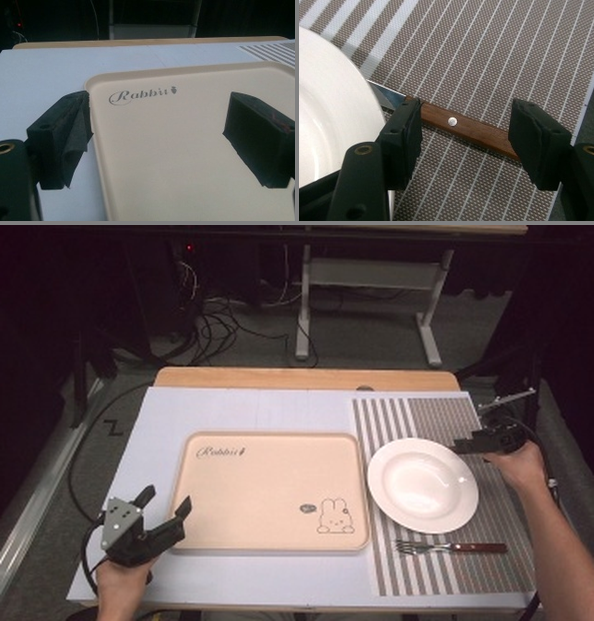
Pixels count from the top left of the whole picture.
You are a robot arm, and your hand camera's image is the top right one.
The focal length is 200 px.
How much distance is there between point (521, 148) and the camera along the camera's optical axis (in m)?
0.09

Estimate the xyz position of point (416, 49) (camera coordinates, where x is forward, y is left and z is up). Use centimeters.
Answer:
(15.9, 2.4, 4.8)

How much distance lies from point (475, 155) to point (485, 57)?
75 mm

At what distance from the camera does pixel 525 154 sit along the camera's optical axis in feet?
0.29

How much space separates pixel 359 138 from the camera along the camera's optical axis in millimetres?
110

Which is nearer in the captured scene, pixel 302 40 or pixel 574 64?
pixel 302 40

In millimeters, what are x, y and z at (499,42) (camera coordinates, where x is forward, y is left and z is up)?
(160, -42, 54)

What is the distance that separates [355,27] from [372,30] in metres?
0.01

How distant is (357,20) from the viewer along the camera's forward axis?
166mm

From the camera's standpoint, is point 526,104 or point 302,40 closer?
point 526,104

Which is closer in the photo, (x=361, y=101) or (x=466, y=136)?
(x=361, y=101)

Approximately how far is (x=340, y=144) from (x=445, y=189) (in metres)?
0.07

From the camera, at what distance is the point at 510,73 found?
154mm

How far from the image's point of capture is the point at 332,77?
0.386ft

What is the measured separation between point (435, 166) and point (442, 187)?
15 millimetres

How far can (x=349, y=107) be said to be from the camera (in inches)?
4.49

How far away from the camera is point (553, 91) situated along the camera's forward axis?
150 millimetres
